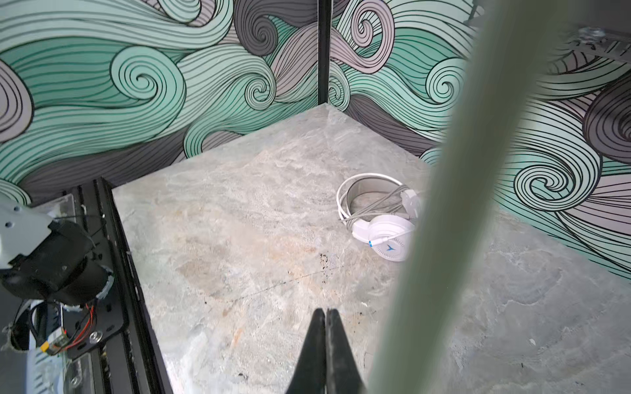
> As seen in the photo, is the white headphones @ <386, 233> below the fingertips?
Nope
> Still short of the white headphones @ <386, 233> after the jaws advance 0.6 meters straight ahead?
Nope
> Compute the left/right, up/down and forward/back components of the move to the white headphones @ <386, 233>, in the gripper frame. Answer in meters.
right by 0.113; down by 0.147; forward by 0.258
